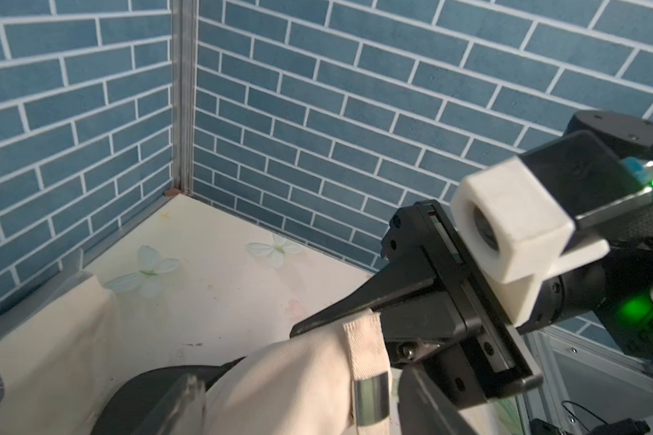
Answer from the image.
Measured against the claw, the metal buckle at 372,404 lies right.
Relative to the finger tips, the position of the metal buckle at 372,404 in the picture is lower.
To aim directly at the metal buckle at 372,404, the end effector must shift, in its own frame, down.
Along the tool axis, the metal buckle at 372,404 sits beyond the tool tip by 0.019 meters.
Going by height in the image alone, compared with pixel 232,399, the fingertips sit higher.
